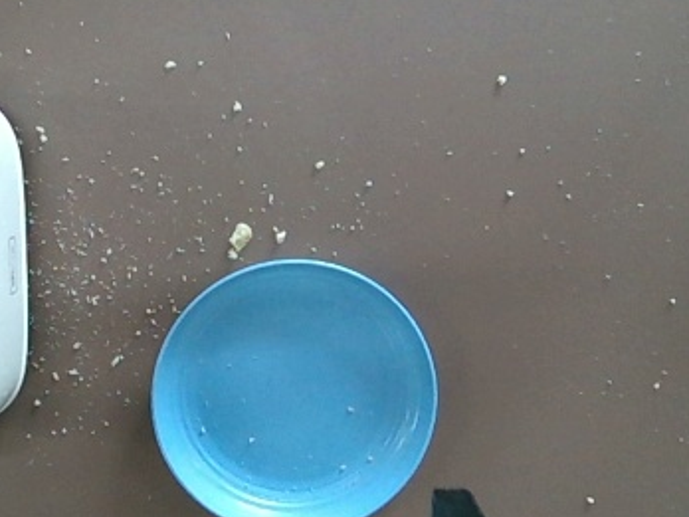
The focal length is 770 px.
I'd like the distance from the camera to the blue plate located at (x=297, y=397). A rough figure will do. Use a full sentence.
In camera coordinates, the blue plate located at (x=297, y=397) has a depth of 55 cm.

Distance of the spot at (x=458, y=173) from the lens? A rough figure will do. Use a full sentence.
Relative to the camera, the spot at (x=458, y=173) sits at a depth of 55 cm.

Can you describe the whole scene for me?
A round blue dish sits on a brown surface scattered with pale crumbs. A white object with rounded corners is partly visible at the left edge, and a small dark shape shows at the bottom edge.

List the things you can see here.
Blue dish, pale crumbs, white rounded object, dark shape, brown surface

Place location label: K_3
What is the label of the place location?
K_3

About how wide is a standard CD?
A standard CD is about 12 centimetres across.

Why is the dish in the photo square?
The dish isn't square; it is round.

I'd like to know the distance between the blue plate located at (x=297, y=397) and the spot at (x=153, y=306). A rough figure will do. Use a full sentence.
Measured point to point, the blue plate located at (x=297, y=397) and the spot at (x=153, y=306) are 12 cm apart.

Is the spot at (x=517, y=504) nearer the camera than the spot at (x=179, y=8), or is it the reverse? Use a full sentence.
Between the spot at (x=179, y=8) and the spot at (x=517, y=504), the nearer to the camera turns out to be the spot at (x=179, y=8).

